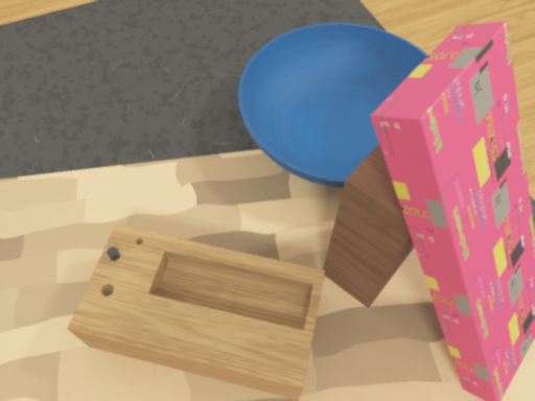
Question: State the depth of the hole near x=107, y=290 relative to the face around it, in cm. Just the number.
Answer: 0.8

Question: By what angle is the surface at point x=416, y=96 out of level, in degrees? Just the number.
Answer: 32

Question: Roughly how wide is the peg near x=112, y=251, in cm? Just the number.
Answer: 0.8

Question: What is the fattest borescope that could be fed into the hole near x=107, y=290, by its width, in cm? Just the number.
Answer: 0.9

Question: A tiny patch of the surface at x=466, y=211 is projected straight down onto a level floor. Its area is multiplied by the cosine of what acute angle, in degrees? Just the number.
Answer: 58

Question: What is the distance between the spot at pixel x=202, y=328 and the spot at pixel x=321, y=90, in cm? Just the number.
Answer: 28.2

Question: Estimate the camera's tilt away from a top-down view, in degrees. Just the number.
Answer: 32

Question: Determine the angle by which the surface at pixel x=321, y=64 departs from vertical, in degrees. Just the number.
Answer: 51

